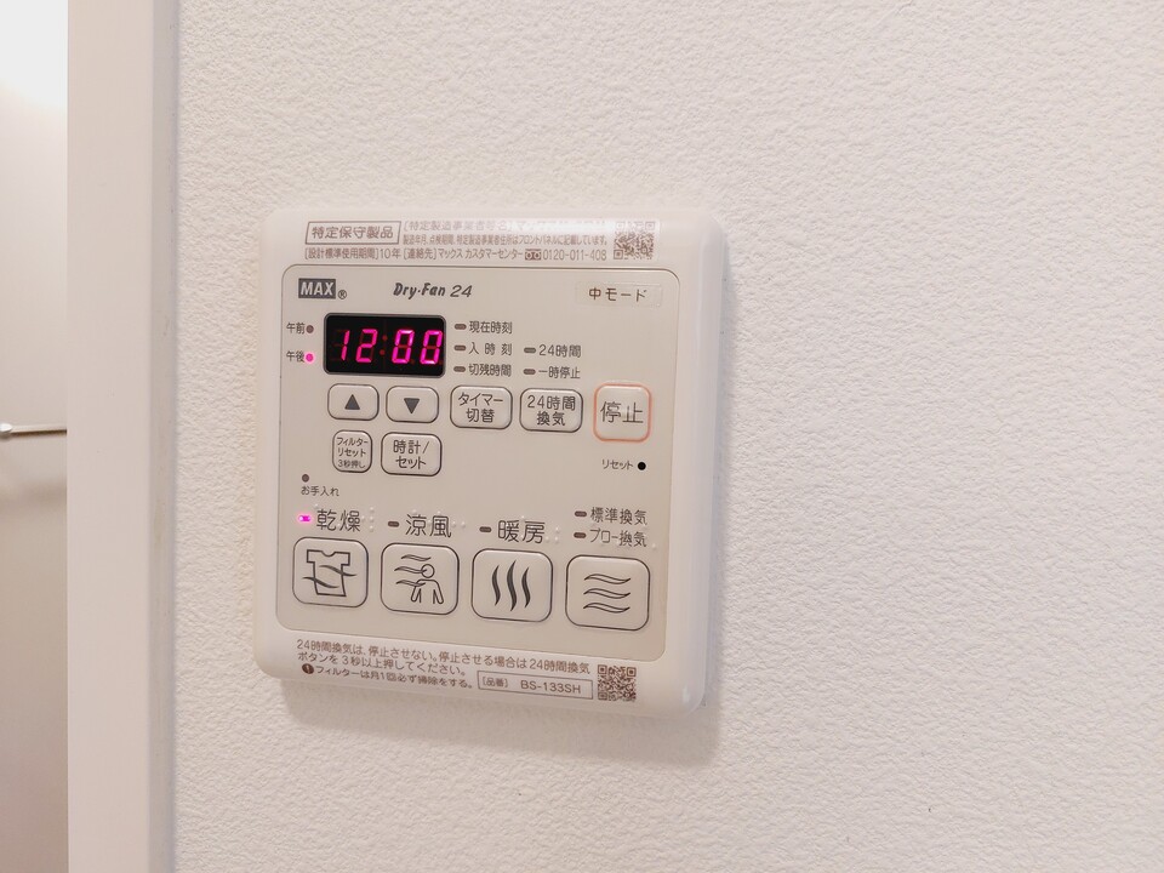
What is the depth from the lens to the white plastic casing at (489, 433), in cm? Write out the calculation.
Edge pixels: (486, 212), (486, 696)
Real span parallel to the image plane ≈ 12.1 cm
Span in pixels = 696 − 212 = 484 px
Focal length ≈ 810 px
Depth = focal length × real span / span in pixels = 810 × 12.1 / 484 = 20.2 cm
